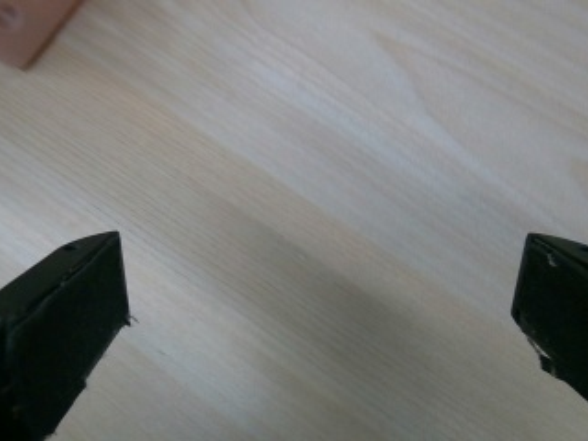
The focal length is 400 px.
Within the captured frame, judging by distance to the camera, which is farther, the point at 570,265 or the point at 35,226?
the point at 35,226

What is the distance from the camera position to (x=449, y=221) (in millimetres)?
145

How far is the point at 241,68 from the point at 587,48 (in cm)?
13.1

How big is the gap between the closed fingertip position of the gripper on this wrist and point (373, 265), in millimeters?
40

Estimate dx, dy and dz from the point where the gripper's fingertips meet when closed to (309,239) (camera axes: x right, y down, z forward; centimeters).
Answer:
(0.0, 0.1, 3.3)

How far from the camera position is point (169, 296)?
144 mm

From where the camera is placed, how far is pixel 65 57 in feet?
0.516

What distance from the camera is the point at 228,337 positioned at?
14.2cm

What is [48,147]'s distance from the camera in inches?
6.01

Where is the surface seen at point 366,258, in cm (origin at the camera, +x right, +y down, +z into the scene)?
(2.6, 1.3, 14.4)

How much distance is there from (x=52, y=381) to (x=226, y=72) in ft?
0.409

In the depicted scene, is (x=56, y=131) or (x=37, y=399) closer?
(x=37, y=399)

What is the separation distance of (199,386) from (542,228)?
0.441ft

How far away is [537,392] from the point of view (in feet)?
0.449

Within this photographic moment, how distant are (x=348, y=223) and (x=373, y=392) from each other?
0.195 feet

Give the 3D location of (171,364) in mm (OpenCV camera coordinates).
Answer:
(-44, 52, 141)

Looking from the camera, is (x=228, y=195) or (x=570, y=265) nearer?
(x=570, y=265)

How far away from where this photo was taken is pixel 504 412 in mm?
136

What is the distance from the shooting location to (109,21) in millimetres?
159

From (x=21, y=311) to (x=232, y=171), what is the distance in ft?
0.326

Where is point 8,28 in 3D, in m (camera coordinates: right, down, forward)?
(-0.101, -0.068, 0.137)

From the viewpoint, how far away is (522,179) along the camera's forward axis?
146mm

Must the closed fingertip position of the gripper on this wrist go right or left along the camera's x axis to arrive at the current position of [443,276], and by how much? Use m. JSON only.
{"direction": "right", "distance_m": 0.047}

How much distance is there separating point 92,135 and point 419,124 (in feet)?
0.411

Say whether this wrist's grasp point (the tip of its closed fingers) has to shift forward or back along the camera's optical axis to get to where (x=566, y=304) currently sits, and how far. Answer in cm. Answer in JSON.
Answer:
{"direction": "back", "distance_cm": 3.8}
